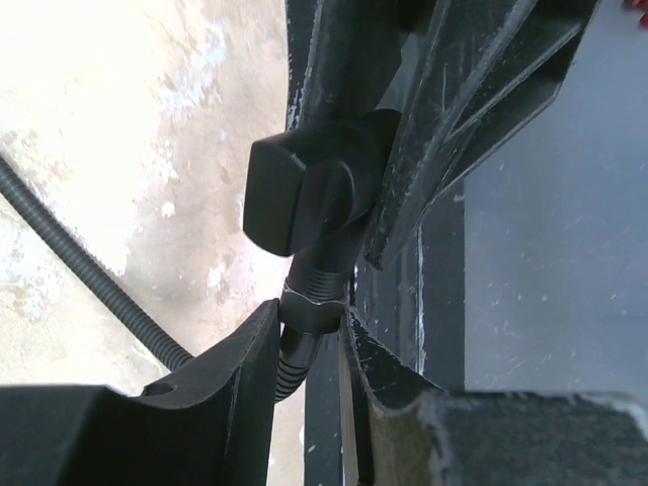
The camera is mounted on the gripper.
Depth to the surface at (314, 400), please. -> 31.7 cm
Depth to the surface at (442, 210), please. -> 36.3 cm
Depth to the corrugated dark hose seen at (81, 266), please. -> 26.1 cm
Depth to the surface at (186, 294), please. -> 28.8 cm
